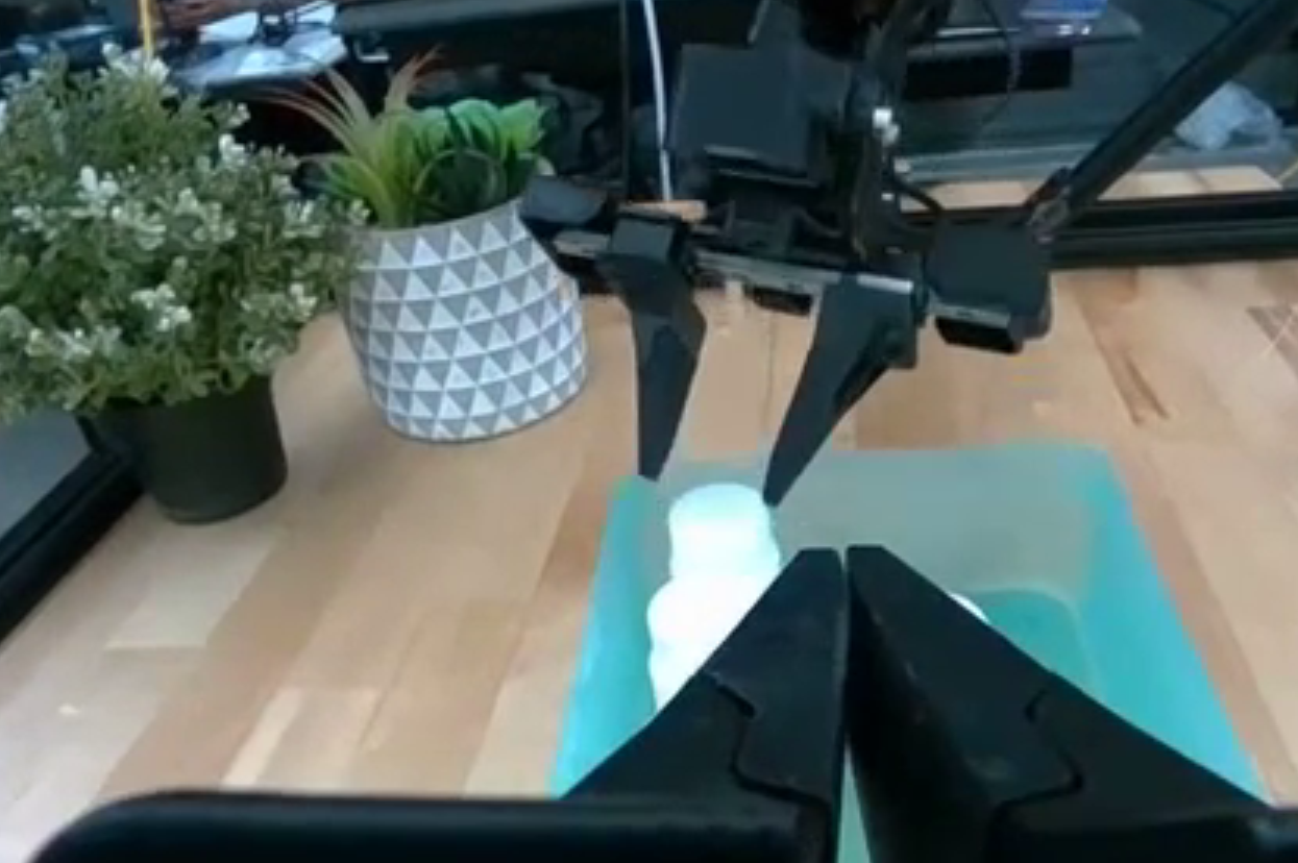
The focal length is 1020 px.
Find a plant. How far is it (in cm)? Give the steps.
Pixel: (114, 270)
Endpoints: (70, 411), (164, 74)
Apparent size = sqrt((164 - 70)**2 + (411 - 74)**2) = 350 px
Real size ~ 14.9 cm
Depth = focal length * real size / apparent size = 1020 * 14.9 / 350 = 43.4 cm
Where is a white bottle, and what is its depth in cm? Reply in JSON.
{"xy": [717, 523], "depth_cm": 36.1}
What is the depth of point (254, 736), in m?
0.394
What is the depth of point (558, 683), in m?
0.404
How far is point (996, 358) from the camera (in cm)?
59.0
